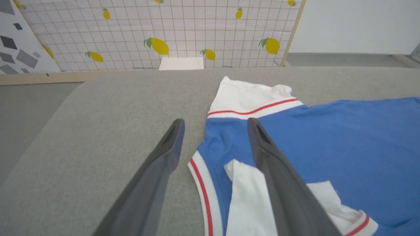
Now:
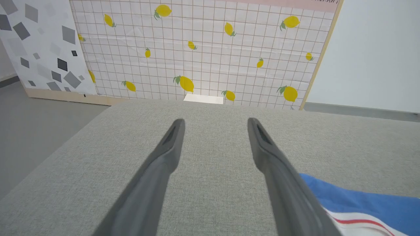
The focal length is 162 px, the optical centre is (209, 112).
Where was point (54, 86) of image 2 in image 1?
[8, 69]
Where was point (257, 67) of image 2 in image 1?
[235, 18]
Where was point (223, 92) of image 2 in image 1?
[202, 52]
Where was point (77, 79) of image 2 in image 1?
[32, 58]
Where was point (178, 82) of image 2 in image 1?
[149, 46]
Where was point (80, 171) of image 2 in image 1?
[57, 172]
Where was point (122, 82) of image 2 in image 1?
[86, 54]
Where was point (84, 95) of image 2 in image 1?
[47, 74]
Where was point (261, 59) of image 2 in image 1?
[239, 8]
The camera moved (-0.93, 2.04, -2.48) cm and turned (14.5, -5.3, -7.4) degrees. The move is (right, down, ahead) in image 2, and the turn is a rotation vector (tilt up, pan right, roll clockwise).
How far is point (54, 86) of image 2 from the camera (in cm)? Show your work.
In image 1: (8, 69)
Lens distortion: too large to triangulate
Depth by eye ~ 92.4 cm
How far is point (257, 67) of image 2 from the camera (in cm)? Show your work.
In image 1: (235, 18)
Lens distortion: small
Without the rotation = (235, 18) rotated by (-14.5, 5.3, 7.4) degrees = (256, 70)
Disparity in y = 70 - 67 = 3 px, too small to triangulate
Depth by eye ~ 77.1 cm
